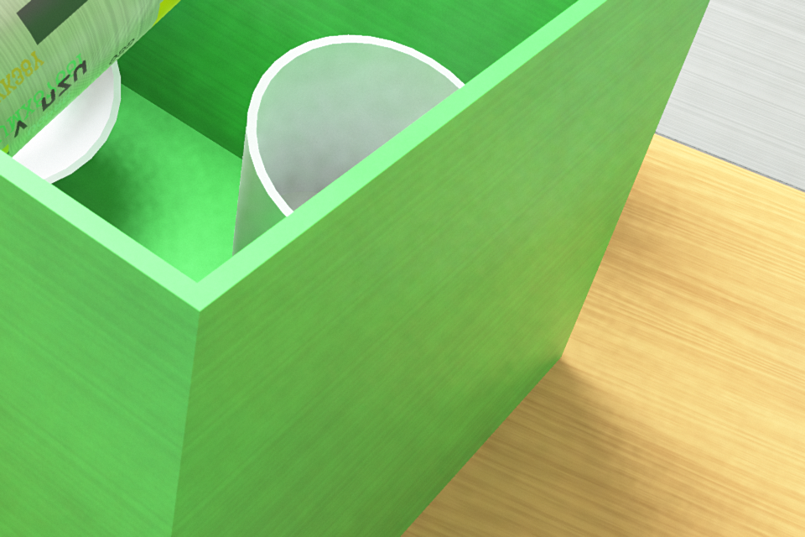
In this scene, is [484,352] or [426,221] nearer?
[426,221]

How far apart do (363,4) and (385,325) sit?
0.223 metres

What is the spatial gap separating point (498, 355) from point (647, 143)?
96mm

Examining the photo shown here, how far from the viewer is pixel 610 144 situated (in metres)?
0.417

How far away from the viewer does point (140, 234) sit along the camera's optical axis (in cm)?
54.7

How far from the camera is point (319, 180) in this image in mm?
498

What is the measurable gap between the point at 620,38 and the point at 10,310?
18.6cm

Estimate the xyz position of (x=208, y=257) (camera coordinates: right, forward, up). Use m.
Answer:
(-0.082, 0.545, 0.005)

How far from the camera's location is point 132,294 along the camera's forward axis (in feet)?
0.768

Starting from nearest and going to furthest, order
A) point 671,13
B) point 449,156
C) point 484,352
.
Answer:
point 449,156
point 671,13
point 484,352

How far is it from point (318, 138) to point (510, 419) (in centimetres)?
13.7

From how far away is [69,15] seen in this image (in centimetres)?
37.2

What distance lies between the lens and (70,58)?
0.378m

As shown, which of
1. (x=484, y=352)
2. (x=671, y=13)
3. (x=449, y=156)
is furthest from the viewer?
(x=484, y=352)

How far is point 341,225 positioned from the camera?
25.9cm

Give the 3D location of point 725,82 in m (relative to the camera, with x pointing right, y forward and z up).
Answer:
(0.535, 2.136, 0.308)

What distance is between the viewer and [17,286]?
0.256 m

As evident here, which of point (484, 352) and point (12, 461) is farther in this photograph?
point (484, 352)

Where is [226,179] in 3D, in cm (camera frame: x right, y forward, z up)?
(-7.9, 58.3, 4.0)

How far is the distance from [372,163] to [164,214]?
311mm

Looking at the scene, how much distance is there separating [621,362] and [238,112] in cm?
20.3

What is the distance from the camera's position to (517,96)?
0.310 m
